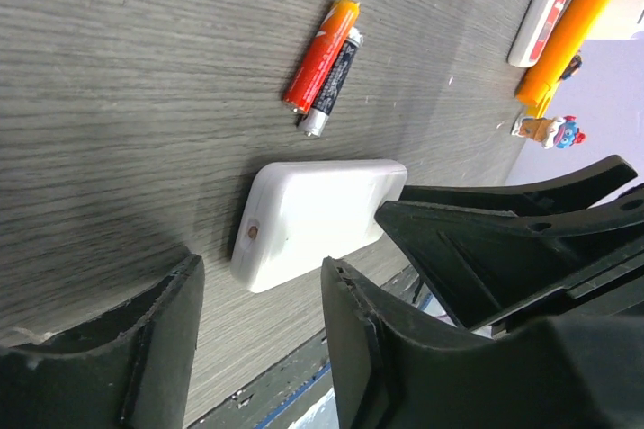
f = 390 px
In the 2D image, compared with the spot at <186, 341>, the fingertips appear higher.
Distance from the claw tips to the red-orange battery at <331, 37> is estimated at 8.6 cm.
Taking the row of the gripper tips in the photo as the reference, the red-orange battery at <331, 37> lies above it.
